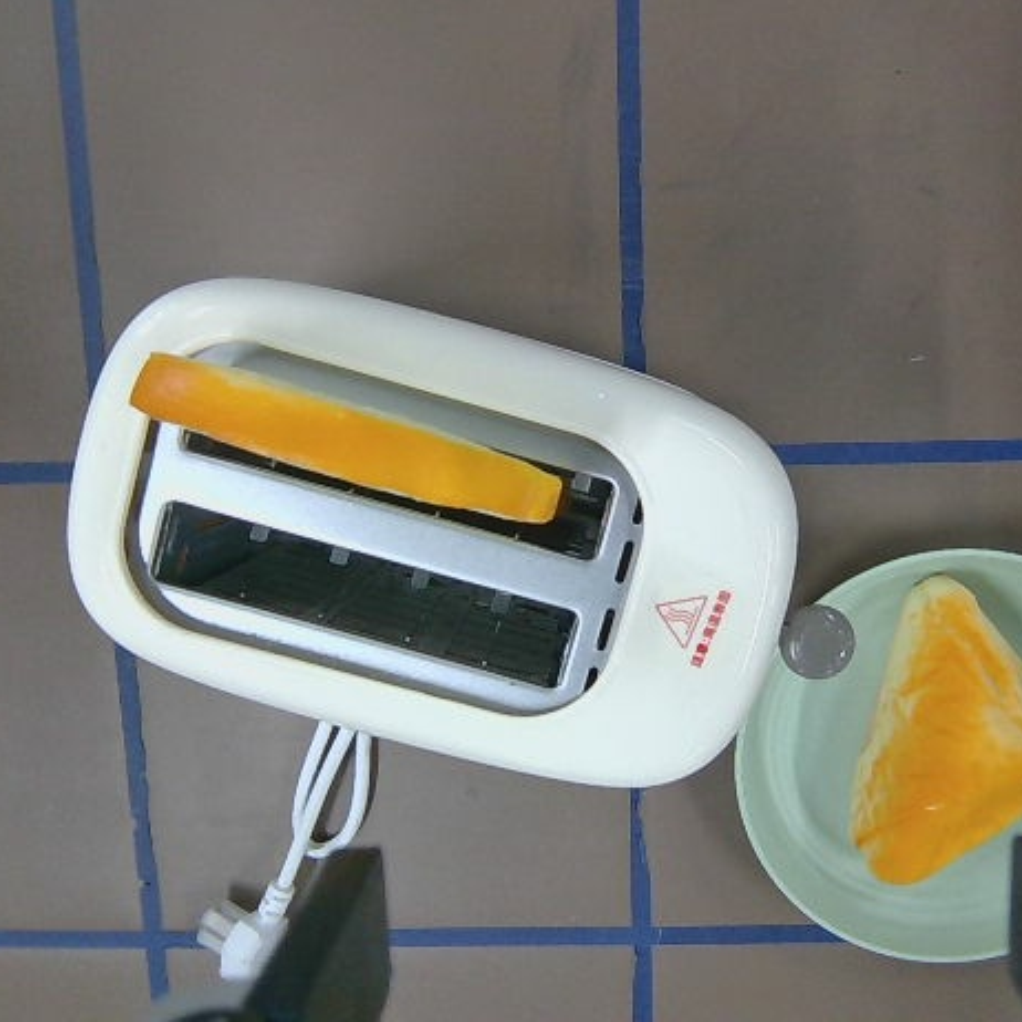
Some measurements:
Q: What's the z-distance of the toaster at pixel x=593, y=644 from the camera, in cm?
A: 31.7
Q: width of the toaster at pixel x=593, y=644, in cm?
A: 13.0
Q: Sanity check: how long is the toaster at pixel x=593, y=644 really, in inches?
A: 8.7
